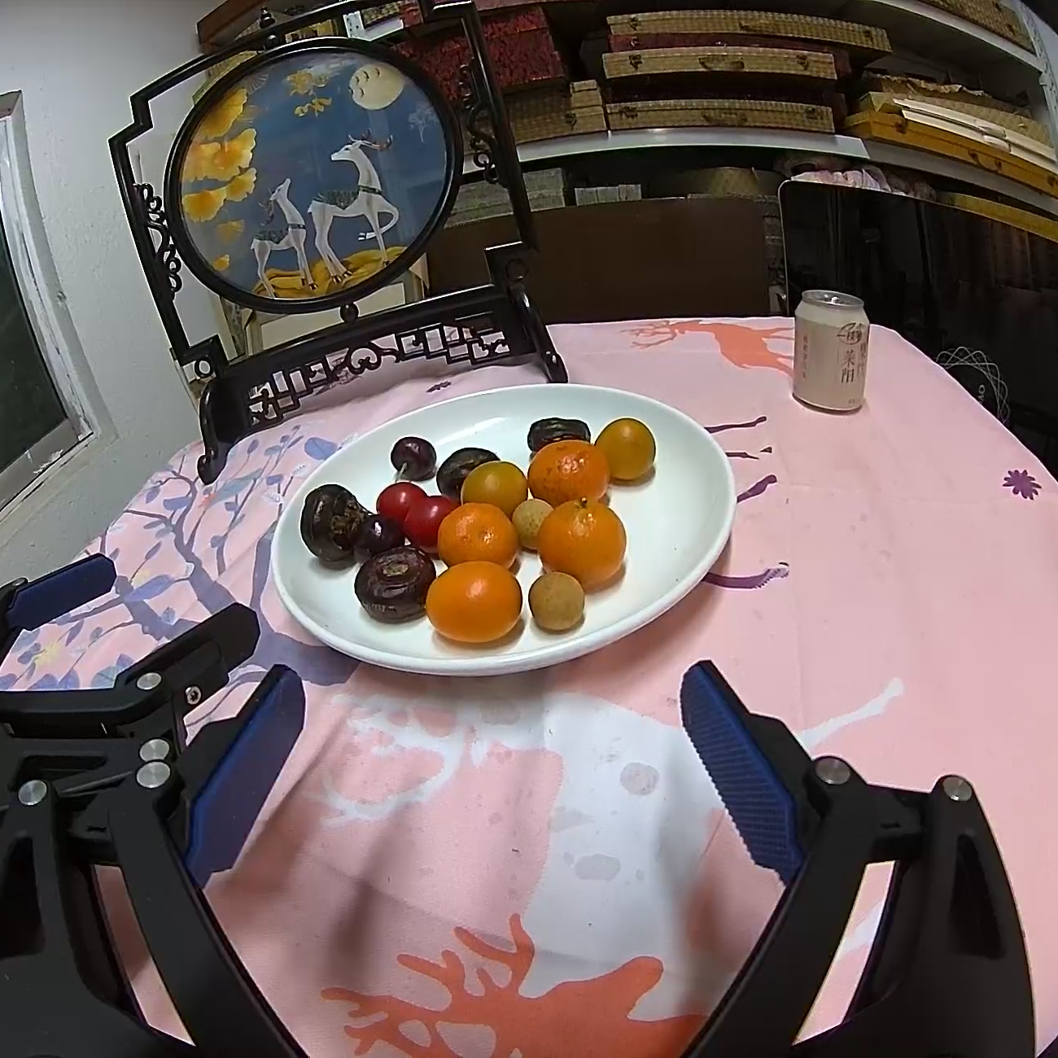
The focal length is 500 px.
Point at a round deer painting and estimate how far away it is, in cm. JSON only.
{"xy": [310, 170], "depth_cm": 37.1}
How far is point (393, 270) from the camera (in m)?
0.450
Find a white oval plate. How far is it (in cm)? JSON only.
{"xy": [676, 516], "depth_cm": 25.7}
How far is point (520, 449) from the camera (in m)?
0.347
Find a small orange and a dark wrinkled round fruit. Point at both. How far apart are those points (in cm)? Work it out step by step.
Small orange: at (473, 601), depth: about 20.1 cm
Dark wrinkled round fruit: at (391, 585), depth: about 23.0 cm
Gap across the image: about 4.0 cm
Depth gap = 23.0 - 20.1 = 2.9 cm
Distance = sqrt(gap across the image^2 + depth gap^2) = sqrt(4.0^2 + 2.9^2) = 4.9 cm
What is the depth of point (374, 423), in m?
0.463
